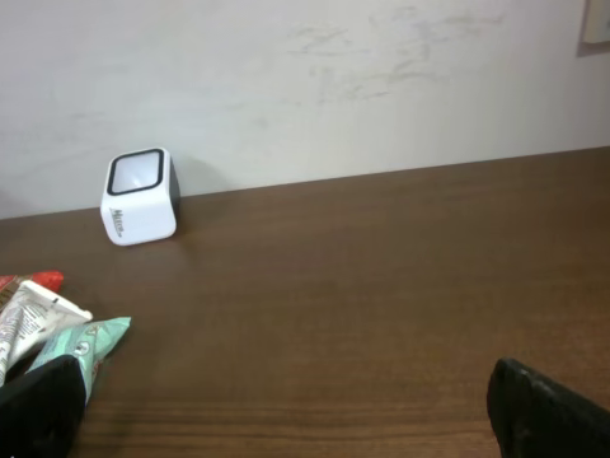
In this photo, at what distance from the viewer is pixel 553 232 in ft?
1.422

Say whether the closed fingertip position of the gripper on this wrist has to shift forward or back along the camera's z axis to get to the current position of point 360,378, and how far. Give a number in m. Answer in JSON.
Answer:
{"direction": "forward", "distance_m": 0.210}

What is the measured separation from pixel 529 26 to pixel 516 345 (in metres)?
0.428

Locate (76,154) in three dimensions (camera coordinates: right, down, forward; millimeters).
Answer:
(-357, -116, 624)

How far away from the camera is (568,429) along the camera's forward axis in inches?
2.78

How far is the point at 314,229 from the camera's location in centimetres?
50.6

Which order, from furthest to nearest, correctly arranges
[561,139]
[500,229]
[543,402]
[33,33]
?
[561,139] → [33,33] → [500,229] → [543,402]

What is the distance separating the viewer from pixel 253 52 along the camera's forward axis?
552 millimetres

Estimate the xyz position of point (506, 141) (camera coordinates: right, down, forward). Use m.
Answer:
(0.288, -0.125, 0.605)

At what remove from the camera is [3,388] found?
0.236 ft

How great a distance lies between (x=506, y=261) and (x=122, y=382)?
36.1 centimetres

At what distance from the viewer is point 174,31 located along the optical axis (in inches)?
21.26

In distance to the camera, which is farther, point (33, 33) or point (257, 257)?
point (33, 33)

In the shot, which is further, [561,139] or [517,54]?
[561,139]

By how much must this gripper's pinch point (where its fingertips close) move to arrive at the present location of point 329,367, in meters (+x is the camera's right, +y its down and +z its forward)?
(0.024, 0.071, 0.223)

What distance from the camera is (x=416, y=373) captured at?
302 mm

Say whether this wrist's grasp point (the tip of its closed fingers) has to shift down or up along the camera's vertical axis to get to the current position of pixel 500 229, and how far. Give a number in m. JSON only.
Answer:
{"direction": "up", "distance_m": 0.034}

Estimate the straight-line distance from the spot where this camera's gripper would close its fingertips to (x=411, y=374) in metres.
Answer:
0.234

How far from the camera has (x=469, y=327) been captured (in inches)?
13.17

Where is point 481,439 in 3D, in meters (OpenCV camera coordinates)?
(0.107, 0.128, 0.255)

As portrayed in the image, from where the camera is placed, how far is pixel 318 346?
1.110 ft

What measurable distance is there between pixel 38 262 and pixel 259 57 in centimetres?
40.3

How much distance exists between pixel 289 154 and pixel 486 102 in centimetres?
28.3

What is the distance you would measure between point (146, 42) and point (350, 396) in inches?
20.22

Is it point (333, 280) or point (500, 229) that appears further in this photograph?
point (500, 229)

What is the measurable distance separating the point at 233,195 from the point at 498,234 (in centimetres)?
36.9

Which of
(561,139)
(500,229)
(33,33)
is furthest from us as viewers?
(561,139)
